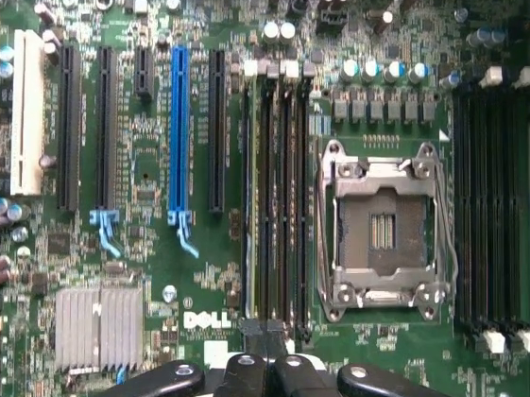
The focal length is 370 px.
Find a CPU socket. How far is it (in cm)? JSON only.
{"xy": [382, 231], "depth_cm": 21.4}
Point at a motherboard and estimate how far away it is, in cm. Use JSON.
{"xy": [151, 274], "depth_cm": 20.9}
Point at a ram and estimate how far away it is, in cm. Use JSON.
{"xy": [254, 198], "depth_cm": 21.1}
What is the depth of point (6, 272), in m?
0.203
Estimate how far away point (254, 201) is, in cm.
21.1
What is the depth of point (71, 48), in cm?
20.0
